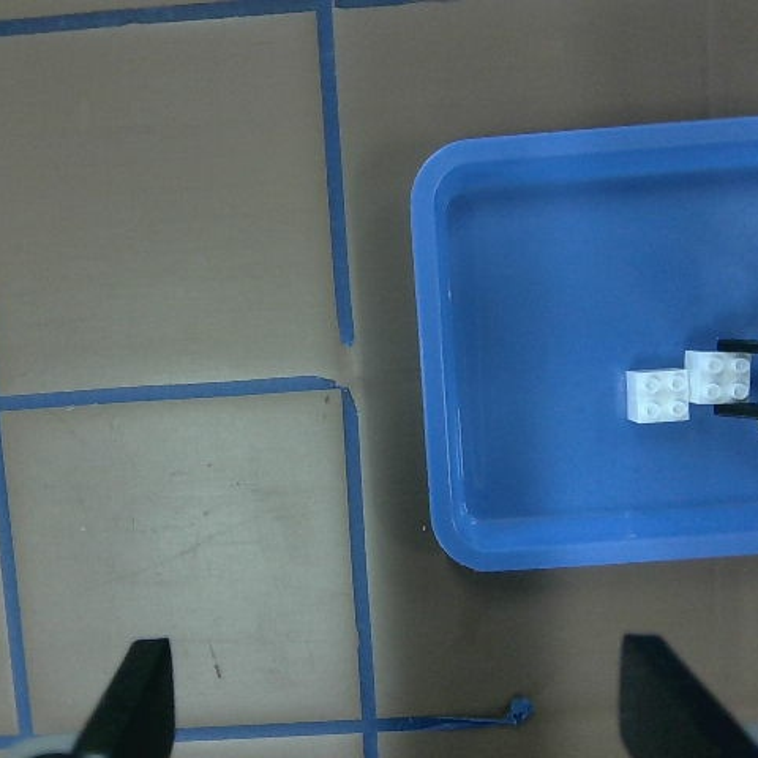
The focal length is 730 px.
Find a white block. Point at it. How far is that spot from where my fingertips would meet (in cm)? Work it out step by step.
Where the fingertips would meet: at (400, 644), depth ≈ 16.0 cm
White block: at (657, 394), depth ≈ 46.1 cm
Forward = object depth - fingertip depth = 46.1 - 16.0 = 30.1 cm
Right of the fingertips ≈ 18.5 cm
Down from the fingertips ≈ -5.0 cm
Total distance = √(forward² + right² + down²) = √(30.1² + 18.5² + (-5.0)²) = 35.7 cm
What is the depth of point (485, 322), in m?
0.48
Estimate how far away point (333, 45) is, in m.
0.47
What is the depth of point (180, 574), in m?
0.50
